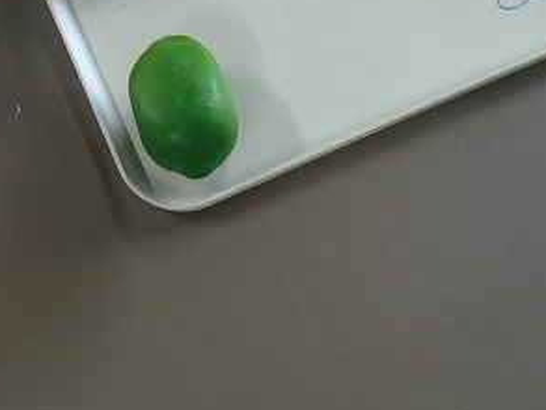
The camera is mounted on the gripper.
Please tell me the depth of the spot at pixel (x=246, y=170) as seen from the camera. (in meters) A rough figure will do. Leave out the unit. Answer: 0.44
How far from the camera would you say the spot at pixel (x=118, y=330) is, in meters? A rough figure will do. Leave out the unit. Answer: 0.42
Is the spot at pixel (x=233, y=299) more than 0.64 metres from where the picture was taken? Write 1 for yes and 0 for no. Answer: 0
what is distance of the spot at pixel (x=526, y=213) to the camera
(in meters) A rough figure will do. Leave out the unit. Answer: 0.44
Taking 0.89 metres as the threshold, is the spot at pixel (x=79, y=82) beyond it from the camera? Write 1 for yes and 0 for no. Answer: 0
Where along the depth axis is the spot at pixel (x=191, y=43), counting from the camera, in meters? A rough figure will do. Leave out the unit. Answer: 0.43
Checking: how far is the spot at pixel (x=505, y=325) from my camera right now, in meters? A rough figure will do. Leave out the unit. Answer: 0.42
